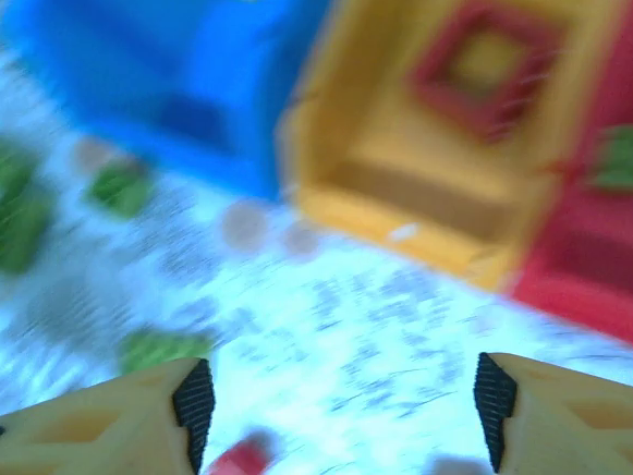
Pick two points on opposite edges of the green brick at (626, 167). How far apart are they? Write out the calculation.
Real size ≈ 3.3 cm
Edges: (624, 191), (630, 126)
Size in pixels = √((630 - 624)² + (191 - 126)²) = 65 px
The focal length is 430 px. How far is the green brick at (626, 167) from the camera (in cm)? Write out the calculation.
Depth = focal length × real size / size in pixels = 430 × 3.3 / 65 = 21.8 cm
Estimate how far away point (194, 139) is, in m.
0.305
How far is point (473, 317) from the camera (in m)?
0.241
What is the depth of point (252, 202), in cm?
28.9
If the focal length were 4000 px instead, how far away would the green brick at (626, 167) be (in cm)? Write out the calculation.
Depth = focal length × real size / size in pixels = 4000 × 3.3 / 65 = 203.1 cm
